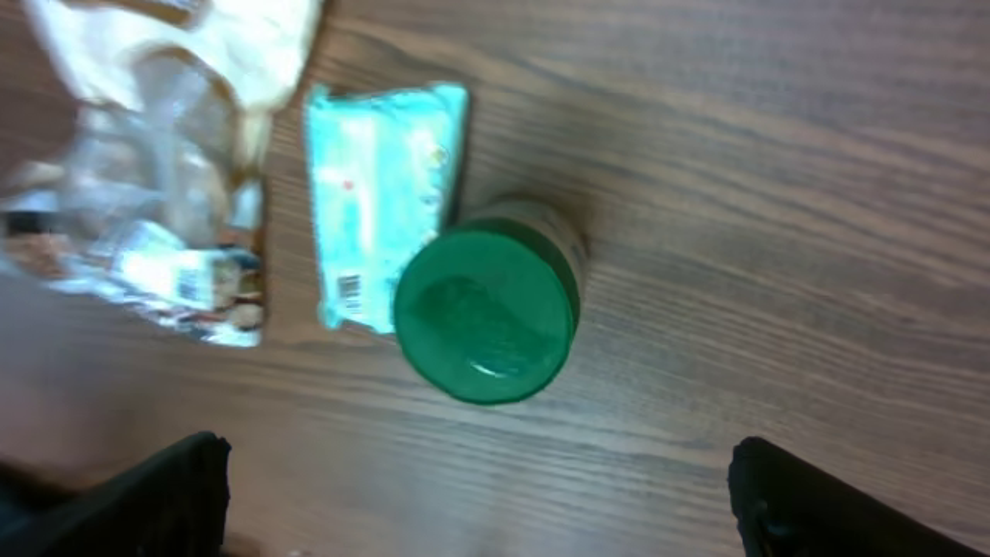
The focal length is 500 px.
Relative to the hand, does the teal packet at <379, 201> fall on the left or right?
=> left
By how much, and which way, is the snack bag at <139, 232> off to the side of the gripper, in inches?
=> left: 7.3 inches
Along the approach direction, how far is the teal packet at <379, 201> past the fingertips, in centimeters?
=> 15.4 centimeters
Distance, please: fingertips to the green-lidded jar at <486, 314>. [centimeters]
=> 7.9 centimeters
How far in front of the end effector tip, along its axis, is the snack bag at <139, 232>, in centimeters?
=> 17.3 centimeters
